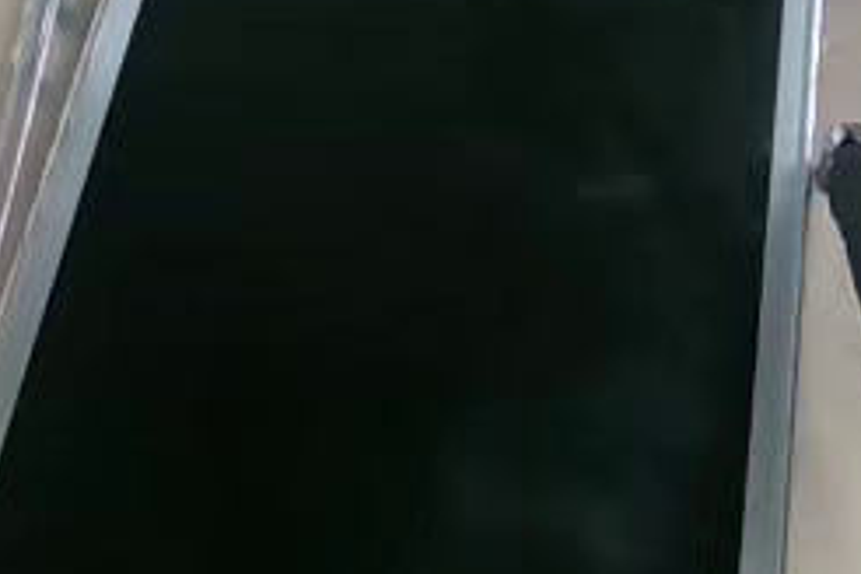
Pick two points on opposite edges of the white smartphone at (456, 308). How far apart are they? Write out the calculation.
True size ≈ 5.7 cm
Edges: (14, 279), (796, 331)
Size in the image = √((796 - 14)² + (331 - 279)²) = 784 px
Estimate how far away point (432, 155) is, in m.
0.105
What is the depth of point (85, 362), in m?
0.097
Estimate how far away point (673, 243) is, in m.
0.102
